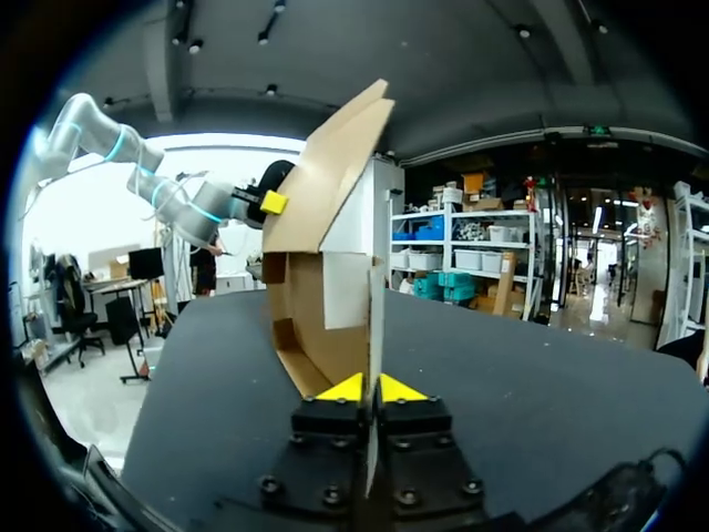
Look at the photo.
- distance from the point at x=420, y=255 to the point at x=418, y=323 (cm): 284.7
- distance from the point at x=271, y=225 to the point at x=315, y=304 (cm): 11.7
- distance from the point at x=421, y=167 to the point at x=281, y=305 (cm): 420.5
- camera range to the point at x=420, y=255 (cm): 322.0
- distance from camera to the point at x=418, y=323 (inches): 19.0
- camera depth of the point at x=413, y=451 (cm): 5.9
